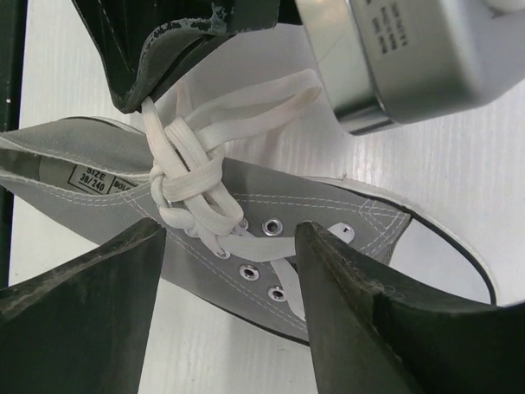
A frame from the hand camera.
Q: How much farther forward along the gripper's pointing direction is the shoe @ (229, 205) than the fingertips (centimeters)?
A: 1.2
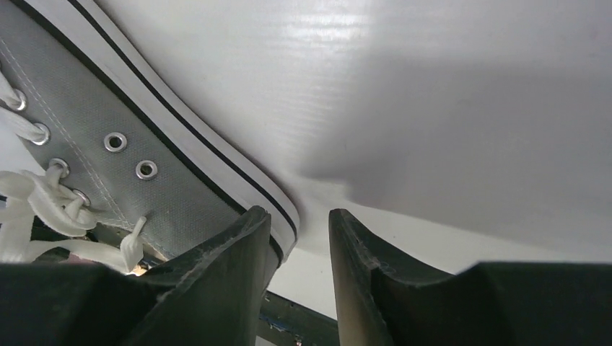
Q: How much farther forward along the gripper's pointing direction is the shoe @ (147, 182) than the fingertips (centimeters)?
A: 1.0
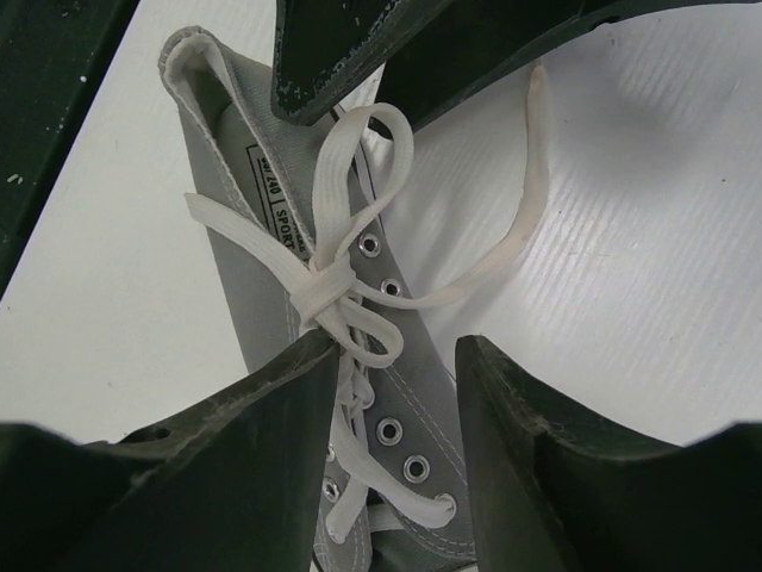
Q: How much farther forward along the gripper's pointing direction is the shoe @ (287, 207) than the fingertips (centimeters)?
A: 4.3
